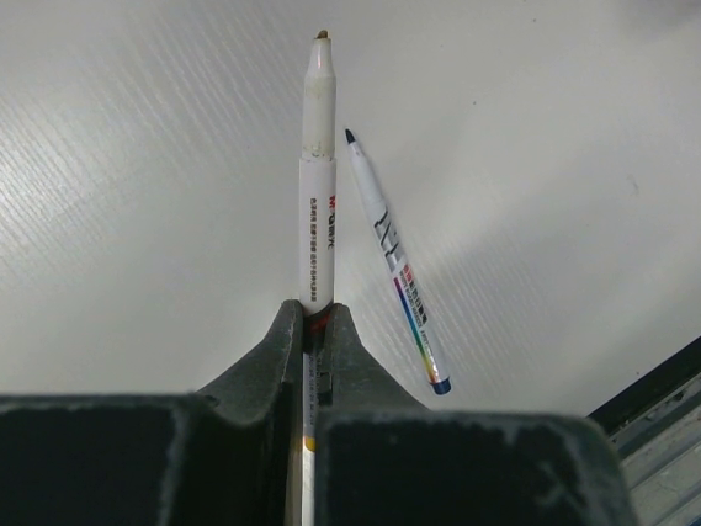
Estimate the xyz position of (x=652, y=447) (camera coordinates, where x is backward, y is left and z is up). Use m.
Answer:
(-0.273, -0.170, -0.104)

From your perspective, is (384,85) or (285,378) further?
(384,85)

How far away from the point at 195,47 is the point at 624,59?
0.208 metres

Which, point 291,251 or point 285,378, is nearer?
point 285,378

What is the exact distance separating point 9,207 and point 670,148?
0.319 meters

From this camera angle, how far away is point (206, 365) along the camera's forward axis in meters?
0.222

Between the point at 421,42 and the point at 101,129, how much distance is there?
14.8 centimetres

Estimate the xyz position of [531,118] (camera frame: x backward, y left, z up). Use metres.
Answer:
(-0.236, -0.089, 0.071)

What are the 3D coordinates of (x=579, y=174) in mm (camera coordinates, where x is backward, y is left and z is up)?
(-244, -116, 45)

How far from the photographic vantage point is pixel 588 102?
0.789 ft

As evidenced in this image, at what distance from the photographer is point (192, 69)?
0.206 m

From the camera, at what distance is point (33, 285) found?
205 mm

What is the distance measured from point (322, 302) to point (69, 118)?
5.80 inches

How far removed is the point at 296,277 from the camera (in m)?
0.225

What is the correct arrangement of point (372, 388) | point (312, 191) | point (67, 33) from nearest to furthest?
point (372, 388) → point (312, 191) → point (67, 33)

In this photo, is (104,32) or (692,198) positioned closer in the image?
(104,32)

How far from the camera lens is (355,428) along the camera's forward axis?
33 mm

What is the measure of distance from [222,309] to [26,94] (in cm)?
12.2

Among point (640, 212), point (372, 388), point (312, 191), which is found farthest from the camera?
point (640, 212)

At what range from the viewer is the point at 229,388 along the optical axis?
8.2 cm

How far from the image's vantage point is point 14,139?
0.197m

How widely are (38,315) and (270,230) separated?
108 mm

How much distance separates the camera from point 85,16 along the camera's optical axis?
0.643 feet
